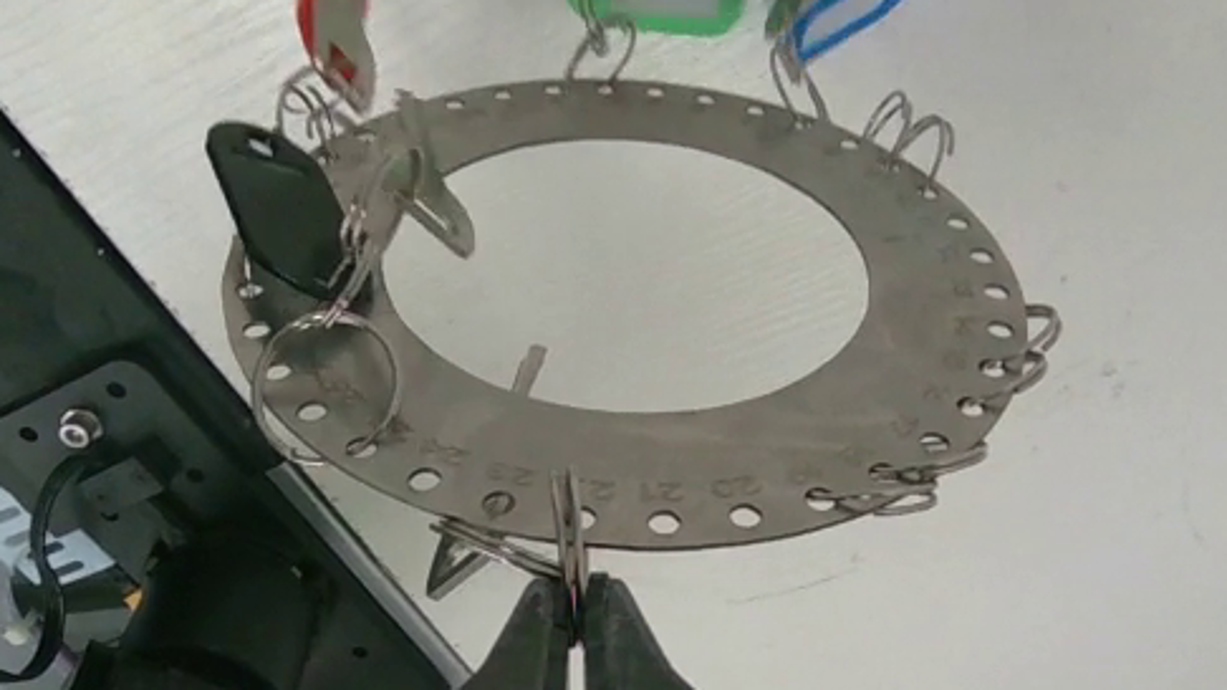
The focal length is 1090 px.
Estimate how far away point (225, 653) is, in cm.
34.9
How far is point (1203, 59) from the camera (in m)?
0.289
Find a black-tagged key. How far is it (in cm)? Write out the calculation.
Location: (284, 208)
Endpoints: (235, 226), (329, 189)
Apparent size = √((329 - 235)² + (226 - 189)²) = 101 px
Physical size ≈ 1.7 cm
Distance = focal length · physical size / apparent size = 1090 · 1.7 / 101 = 18.3 cm
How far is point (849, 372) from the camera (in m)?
0.170
